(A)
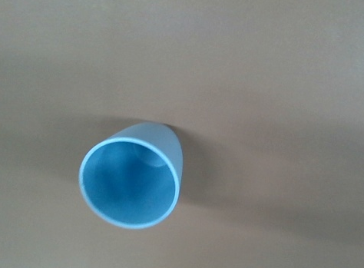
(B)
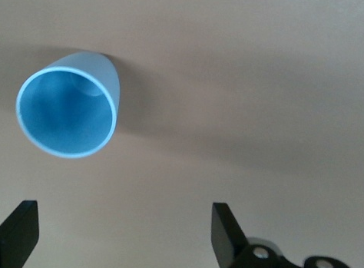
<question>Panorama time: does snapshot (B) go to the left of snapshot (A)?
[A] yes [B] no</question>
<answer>B</answer>
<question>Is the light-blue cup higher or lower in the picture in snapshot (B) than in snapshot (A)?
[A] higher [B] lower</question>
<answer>A</answer>
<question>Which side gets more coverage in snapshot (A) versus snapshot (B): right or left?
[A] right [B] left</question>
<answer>B</answer>
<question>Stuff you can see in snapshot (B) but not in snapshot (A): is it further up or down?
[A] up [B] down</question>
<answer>B</answer>
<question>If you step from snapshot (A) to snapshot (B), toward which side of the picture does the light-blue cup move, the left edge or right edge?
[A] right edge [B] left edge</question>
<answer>B</answer>
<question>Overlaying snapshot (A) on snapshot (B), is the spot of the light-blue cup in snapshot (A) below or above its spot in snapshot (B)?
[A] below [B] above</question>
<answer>A</answer>
